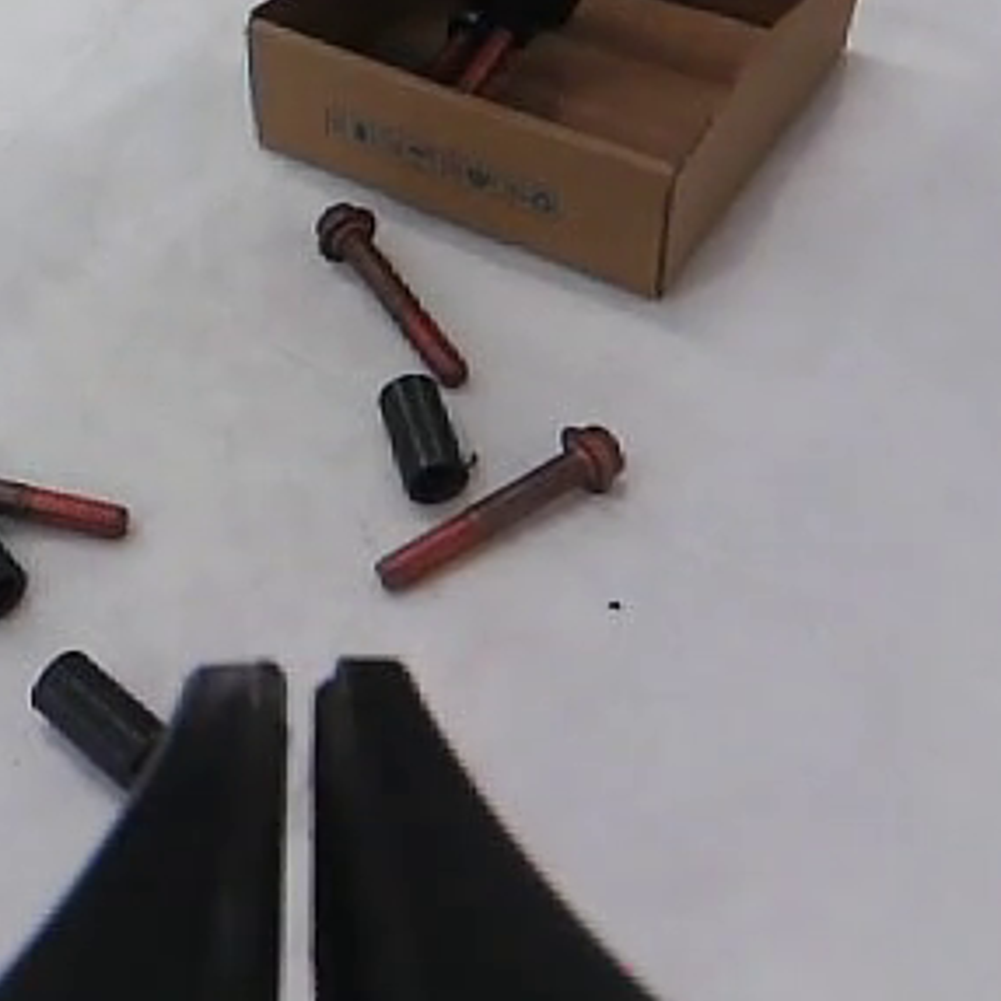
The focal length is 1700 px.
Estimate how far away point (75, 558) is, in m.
0.46
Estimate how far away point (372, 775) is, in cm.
9.2
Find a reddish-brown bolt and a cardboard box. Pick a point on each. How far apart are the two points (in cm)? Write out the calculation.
Reddish-brown bolt: at (593, 460), depth ≈ 45.3 cm
Cardboard box: at (586, 138), depth ≈ 48.9 cm
Offset across the image ≈ 8.9 cm
Depth offset = 48.9 - 45.3 = 3.6 cm
Distance = √(offset across the image² + depth offset²) = √(8.9² + 3.6²) = 9.6 cm
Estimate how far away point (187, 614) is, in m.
0.44
